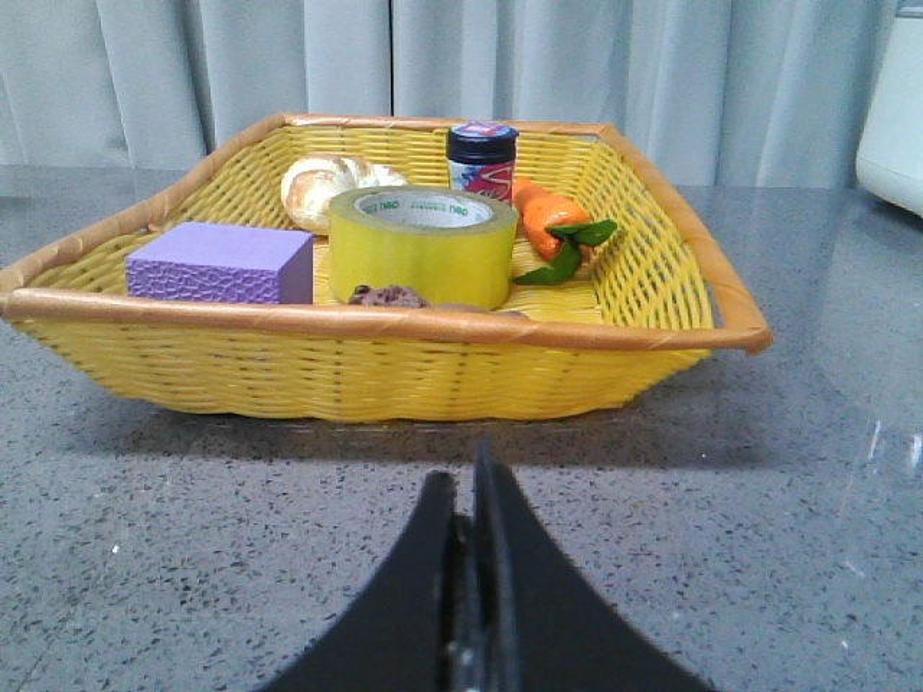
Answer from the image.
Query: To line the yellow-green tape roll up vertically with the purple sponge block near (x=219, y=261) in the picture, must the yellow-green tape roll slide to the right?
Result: no
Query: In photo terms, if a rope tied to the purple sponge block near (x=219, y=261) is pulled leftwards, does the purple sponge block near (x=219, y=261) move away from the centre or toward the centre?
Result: away from the centre
